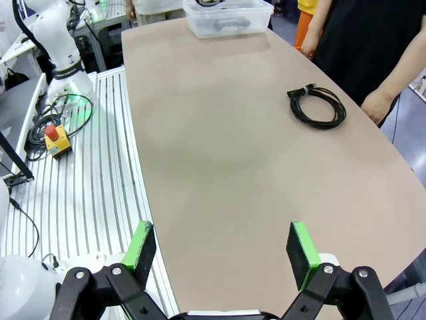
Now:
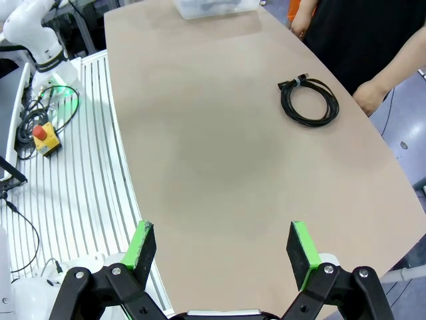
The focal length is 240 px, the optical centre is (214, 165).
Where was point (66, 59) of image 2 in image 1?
[83, 69]
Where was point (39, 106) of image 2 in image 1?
[53, 111]
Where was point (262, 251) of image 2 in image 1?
[276, 242]
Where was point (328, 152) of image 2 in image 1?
[338, 151]
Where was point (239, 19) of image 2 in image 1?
[248, 39]
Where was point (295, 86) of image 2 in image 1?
[303, 94]
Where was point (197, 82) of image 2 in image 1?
[210, 89]
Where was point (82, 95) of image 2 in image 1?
[96, 105]
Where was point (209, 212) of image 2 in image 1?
[220, 203]
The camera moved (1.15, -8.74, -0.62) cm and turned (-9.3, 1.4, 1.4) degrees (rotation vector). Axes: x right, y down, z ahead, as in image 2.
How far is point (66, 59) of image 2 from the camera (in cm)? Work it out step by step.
In image 1: (83, 69)
Lens distortion: too large to triangulate
Depth ≈ 71.8 cm
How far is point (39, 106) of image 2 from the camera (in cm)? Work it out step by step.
In image 1: (53, 111)
Lens distortion: too large to triangulate
Depth ≈ 71.5 cm
